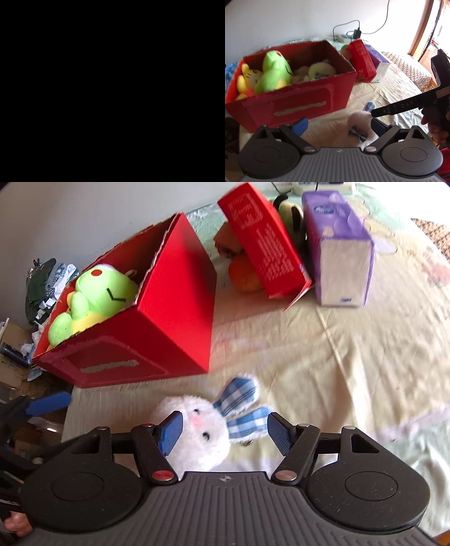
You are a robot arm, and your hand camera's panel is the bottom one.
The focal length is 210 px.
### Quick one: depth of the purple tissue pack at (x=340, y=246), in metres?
Approximately 0.148 m.

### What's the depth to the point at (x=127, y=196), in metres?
Approximately 0.453 m.

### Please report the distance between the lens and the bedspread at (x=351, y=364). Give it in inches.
Approximately 7.4 in.

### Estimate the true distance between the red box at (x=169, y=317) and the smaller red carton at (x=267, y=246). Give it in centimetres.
Approximately 11.4 cm.

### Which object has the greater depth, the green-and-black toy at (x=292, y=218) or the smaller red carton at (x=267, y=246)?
The green-and-black toy.

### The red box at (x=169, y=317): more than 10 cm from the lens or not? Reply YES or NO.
YES.

